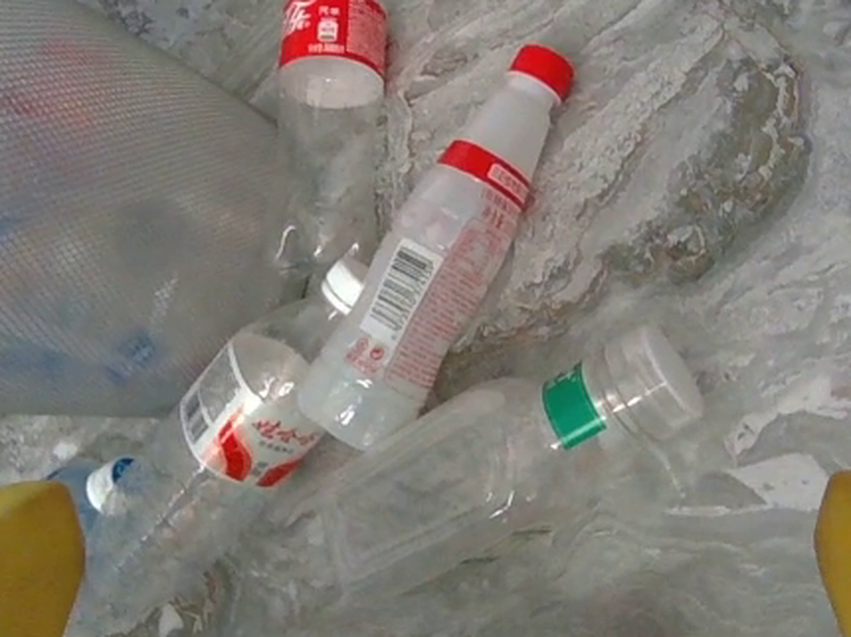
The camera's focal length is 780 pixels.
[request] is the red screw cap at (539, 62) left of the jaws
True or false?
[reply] false
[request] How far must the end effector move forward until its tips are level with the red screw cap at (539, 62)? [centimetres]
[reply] about 29.8 centimetres
